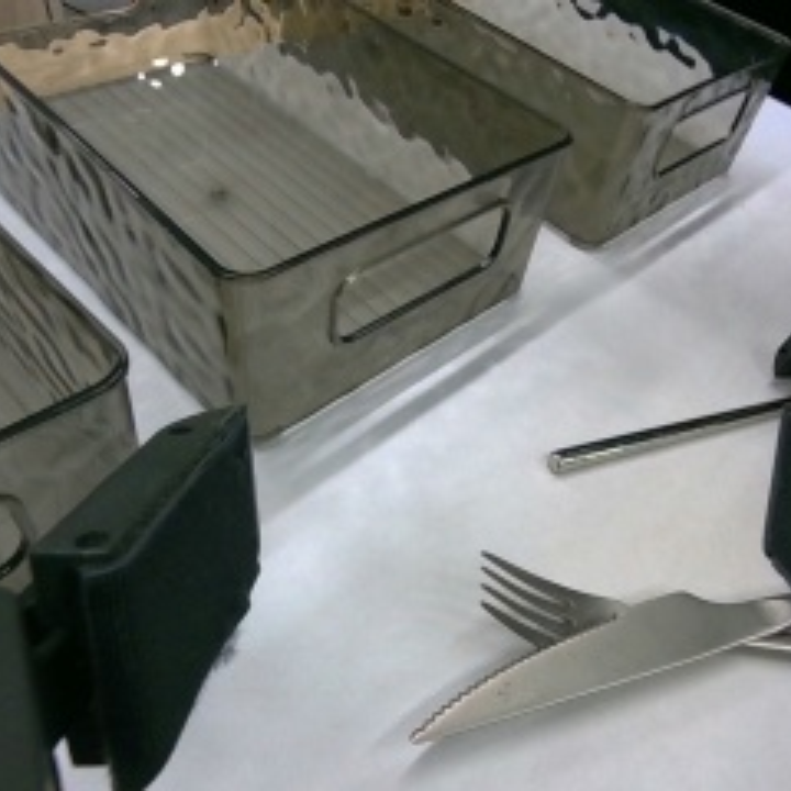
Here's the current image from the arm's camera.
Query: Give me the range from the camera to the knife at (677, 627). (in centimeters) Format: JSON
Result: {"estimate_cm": 21.6}
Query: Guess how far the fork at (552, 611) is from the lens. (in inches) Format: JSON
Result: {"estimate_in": 8.5}
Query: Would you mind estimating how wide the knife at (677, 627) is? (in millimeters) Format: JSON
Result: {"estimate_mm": 16}
